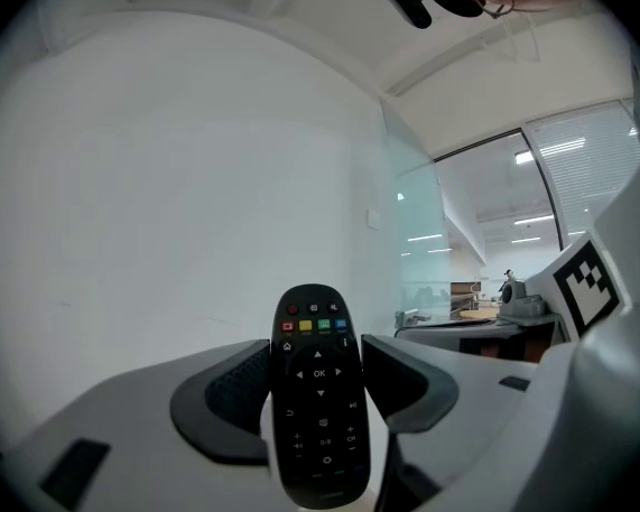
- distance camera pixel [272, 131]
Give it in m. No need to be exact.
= 0.50
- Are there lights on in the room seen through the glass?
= Yes, there are lit ceiling lights.
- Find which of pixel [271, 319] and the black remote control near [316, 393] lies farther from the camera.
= pixel [271, 319]
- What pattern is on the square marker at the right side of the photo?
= It has a black and white pattern of blocky, checkered shapes.
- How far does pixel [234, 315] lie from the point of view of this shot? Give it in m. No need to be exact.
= 0.40
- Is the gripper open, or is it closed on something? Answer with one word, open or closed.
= Closed
